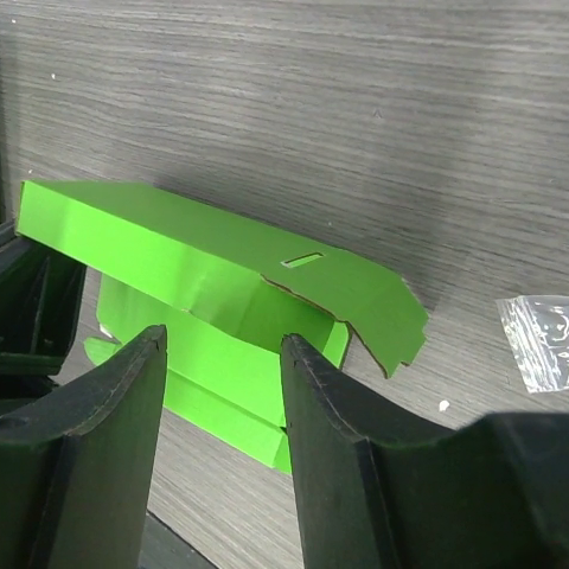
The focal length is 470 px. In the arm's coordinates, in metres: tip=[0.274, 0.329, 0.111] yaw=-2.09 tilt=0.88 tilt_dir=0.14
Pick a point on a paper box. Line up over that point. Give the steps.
Paper box: pixel (232, 283)
Where the gripper would land: (231, 336)
Error right in the picture: about -0.001 m
Error up in the picture: about 0.016 m
Picture right, in the arm's axes = (cos(yaw), sin(yaw)) = (cos(-2.09), sin(-2.09)) = (-0.496, -0.868)
Picture up, in the arm's axes = (-sin(yaw), cos(yaw)) = (0.868, -0.496)
Move = error right * picture right + error up * picture up = -0.001 * (-0.496, -0.868) + 0.016 * (0.868, -0.496) = (0.014, -0.007) m
Goal = tip + move = (0.274, 0.329) + (0.014, -0.007) = (0.288, 0.322) m
Length of the move = sqrt(0.014^2 + (-0.007)^2) = 0.016 m
Already lined up (within 0.02 m)? 0.016 < 0.02, so yes
